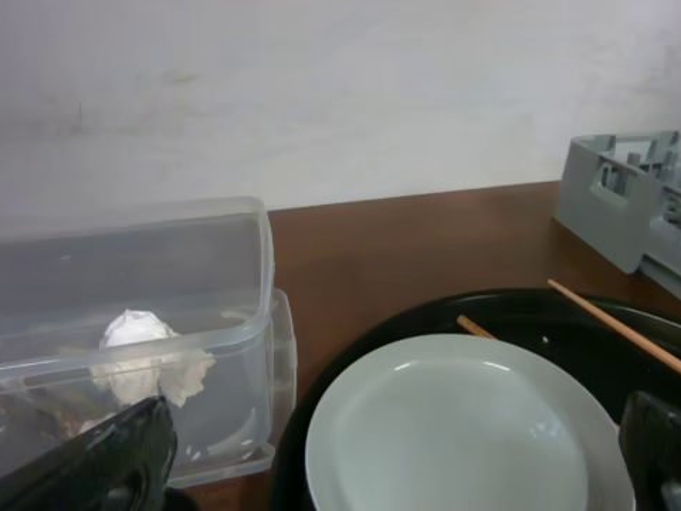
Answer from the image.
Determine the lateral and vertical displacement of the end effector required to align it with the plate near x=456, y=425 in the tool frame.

Right: 0.037 m / down: 0.162 m.

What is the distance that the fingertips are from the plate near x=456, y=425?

Roughly 0.226 m.

